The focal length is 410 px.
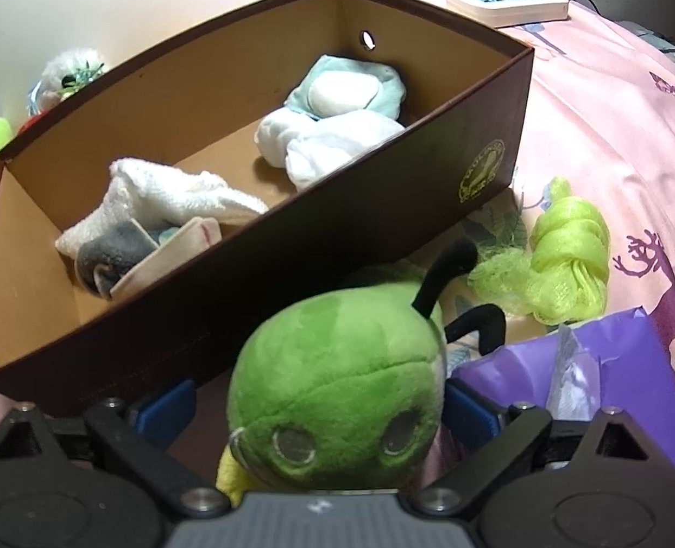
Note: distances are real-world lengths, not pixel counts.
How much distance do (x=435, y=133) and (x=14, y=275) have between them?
0.834ft

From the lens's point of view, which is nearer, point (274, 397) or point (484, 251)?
point (274, 397)

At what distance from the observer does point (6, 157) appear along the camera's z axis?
0.229 meters

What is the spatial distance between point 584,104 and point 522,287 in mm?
268

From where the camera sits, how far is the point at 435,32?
24.5 cm

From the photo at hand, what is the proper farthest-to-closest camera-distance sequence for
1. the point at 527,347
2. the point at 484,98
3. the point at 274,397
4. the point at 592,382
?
1. the point at 484,98
2. the point at 527,347
3. the point at 592,382
4. the point at 274,397

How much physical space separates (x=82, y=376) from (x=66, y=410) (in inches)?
1.52

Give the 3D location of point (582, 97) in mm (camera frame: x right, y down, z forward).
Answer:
(250, -180, 328)

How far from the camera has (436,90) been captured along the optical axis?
0.937 ft

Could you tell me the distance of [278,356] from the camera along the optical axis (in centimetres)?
11.4

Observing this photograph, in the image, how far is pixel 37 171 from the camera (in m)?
0.255

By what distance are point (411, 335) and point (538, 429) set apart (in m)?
0.050

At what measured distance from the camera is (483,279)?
19.4cm

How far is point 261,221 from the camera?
0.460ft

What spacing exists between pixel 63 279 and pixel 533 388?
324 mm

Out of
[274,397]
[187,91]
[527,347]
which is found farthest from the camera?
[187,91]

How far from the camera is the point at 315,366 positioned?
10.9 cm

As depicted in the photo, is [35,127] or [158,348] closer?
[158,348]

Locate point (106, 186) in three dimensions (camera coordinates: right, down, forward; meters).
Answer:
(-0.202, -0.079, 0.310)

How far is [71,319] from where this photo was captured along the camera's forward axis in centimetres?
25.1

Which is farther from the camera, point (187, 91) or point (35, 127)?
point (187, 91)

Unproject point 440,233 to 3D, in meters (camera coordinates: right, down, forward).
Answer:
(0.067, -0.027, 0.256)
